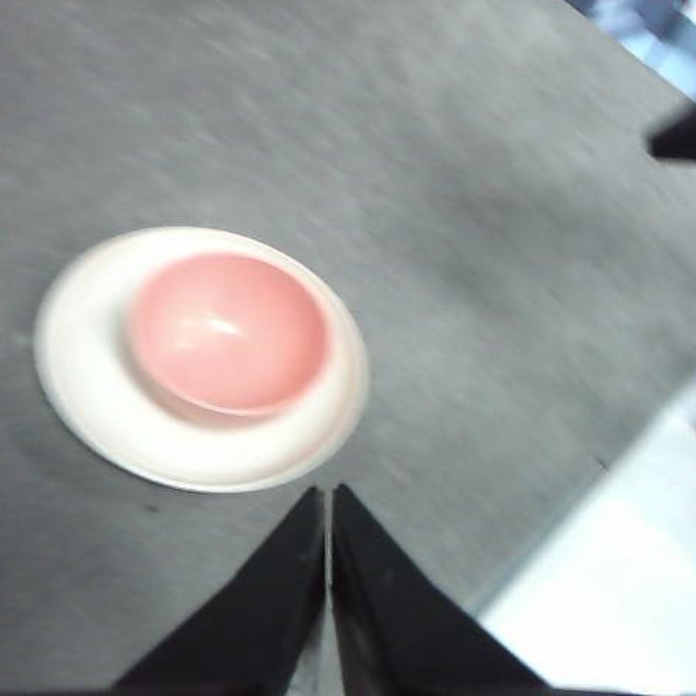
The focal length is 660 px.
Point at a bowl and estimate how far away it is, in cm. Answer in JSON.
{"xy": [225, 330], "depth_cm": 45.2}
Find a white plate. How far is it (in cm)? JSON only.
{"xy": [102, 403], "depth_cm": 39.9}
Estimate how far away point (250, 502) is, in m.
0.396
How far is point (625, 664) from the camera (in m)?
0.399
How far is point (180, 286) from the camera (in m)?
0.433
